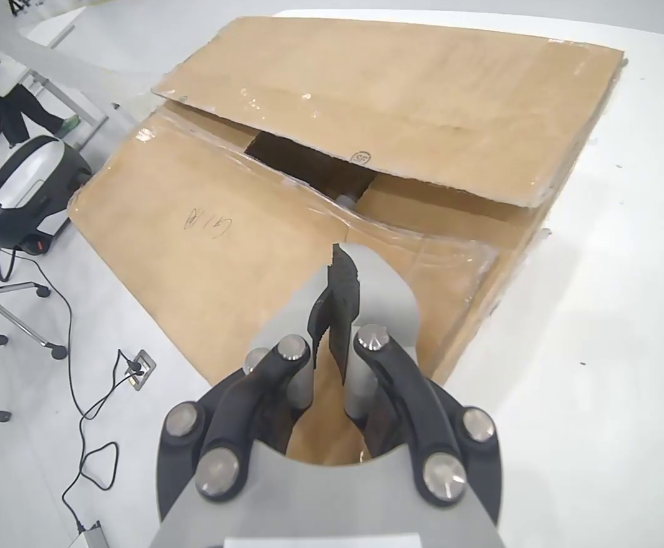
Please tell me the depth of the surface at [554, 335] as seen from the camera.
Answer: 8.8 inches or so.
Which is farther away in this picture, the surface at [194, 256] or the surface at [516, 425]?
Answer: The surface at [516, 425], I'd say.
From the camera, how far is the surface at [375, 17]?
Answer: It's about 17.9 inches away.
